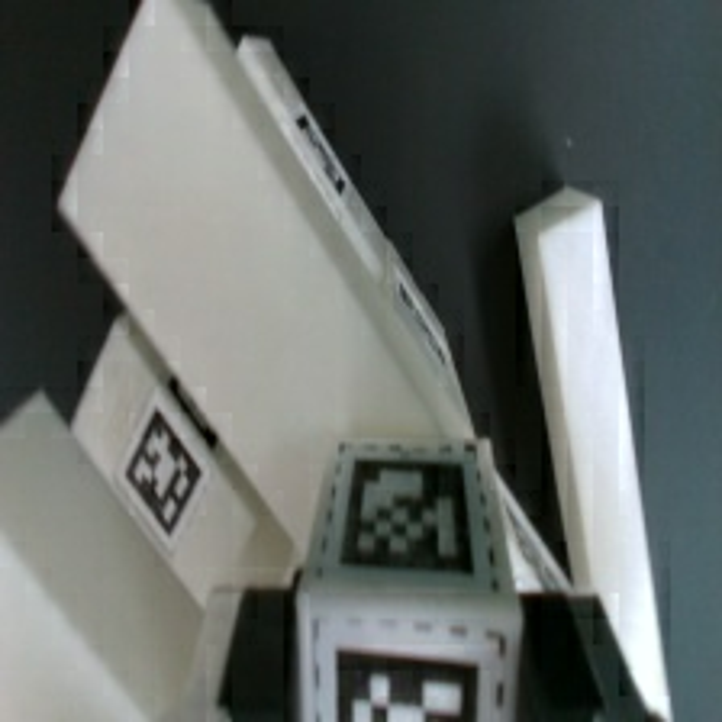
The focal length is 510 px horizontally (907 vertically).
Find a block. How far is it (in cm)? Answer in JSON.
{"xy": [427, 626], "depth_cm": 6.7}
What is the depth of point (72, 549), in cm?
11.9
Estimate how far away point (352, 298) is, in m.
0.10
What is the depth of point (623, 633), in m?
0.18
